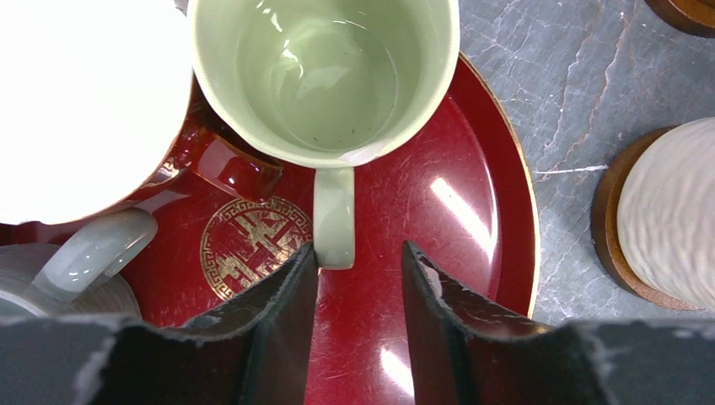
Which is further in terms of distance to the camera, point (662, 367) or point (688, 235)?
point (688, 235)

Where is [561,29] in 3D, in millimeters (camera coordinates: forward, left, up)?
(207, -113, 100)

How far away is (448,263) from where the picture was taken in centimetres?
21.3

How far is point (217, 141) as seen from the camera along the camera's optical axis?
0.13 meters

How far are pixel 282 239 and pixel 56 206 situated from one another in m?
0.11

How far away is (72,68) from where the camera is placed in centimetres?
11.7

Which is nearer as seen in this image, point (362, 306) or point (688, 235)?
point (688, 235)

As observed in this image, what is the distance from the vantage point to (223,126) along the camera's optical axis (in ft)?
0.45

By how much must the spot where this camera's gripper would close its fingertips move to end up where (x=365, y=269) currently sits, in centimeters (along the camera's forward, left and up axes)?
(6.4, -0.3, -2.0)

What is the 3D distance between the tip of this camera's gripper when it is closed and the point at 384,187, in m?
0.07

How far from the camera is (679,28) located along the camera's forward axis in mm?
208

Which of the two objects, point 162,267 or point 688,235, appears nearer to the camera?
point 688,235

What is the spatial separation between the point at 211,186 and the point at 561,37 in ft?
0.71

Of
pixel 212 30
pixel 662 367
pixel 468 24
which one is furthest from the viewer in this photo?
pixel 468 24

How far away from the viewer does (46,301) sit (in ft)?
0.43

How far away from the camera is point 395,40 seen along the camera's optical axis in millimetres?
138

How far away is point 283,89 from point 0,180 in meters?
0.10

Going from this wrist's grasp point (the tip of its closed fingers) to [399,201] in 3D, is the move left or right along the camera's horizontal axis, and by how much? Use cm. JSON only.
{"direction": "right", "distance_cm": 2.3}

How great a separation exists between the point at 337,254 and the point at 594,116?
179 mm

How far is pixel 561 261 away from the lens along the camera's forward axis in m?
0.22

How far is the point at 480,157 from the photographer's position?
207 mm

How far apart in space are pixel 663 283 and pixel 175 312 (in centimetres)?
26.8

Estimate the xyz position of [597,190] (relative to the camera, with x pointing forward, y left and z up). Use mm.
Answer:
(215, -139, 8)

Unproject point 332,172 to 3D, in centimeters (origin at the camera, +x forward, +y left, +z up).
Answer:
(13.1, 1.1, 1.1)

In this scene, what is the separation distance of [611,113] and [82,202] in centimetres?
26.3

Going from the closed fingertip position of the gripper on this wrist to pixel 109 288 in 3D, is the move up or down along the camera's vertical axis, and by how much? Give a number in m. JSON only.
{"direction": "down", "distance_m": 0.024}

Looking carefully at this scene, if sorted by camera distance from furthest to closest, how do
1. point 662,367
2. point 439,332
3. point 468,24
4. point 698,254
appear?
point 468,24
point 698,254
point 439,332
point 662,367
